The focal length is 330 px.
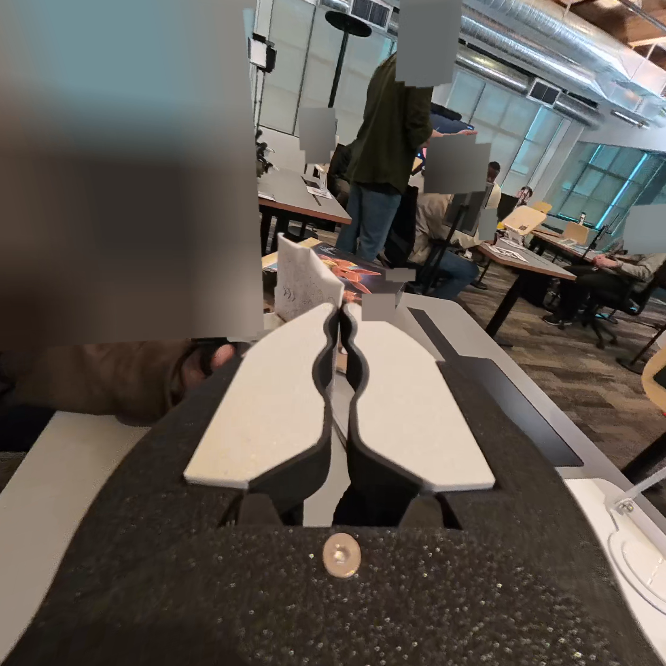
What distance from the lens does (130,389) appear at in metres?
0.338

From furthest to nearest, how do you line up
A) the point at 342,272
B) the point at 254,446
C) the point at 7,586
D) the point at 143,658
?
the point at 342,272 → the point at 7,586 → the point at 254,446 → the point at 143,658

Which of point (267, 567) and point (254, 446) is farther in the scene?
point (254, 446)

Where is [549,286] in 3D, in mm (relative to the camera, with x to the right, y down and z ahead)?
(2697, -590, 3944)

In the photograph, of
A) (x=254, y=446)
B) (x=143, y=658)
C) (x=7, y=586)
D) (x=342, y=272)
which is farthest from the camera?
(x=342, y=272)

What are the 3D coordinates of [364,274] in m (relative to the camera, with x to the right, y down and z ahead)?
(0.070, -0.127, 0.695)

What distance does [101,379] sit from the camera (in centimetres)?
33.9

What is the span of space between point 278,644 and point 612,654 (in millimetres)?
43

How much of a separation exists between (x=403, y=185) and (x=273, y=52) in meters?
3.984

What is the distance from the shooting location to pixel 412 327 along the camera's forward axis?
71.9cm

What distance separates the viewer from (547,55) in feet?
14.735

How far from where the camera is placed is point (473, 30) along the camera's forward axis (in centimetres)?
430.4

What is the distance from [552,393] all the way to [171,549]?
9.296 ft

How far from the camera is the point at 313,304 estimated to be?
0.580ft

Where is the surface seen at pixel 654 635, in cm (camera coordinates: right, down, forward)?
(30.8, 28.8, 30.8)

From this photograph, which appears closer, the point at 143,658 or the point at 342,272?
the point at 143,658

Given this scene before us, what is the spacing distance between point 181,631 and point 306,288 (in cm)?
15.2

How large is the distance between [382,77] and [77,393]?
7.036 feet

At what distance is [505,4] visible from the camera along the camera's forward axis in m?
3.614

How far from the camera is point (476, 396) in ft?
0.277

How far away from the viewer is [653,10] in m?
3.698

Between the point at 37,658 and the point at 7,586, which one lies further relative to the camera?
the point at 7,586

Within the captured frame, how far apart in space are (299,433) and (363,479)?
0.059 feet
